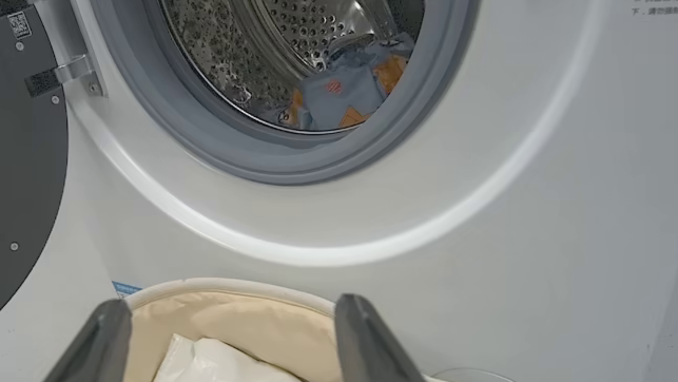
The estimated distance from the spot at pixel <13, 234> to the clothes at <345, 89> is 38.0 centimetres.
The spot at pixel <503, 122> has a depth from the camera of 38.9 centimetres.
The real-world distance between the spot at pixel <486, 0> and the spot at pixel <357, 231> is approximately 21.5 centimetres.
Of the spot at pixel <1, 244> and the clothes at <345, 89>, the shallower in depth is the spot at pixel <1, 244>.
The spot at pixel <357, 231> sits 48.8 centimetres from the camera.
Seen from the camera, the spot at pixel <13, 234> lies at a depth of 45.9 centimetres.
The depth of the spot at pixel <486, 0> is 35.7 centimetres.
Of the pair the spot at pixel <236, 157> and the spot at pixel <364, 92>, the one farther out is the spot at pixel <364, 92>.
